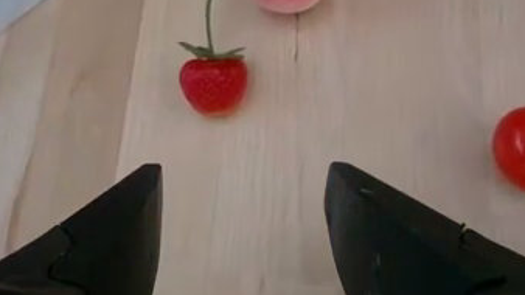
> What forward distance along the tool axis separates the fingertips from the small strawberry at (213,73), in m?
Approximately 0.089 metres.
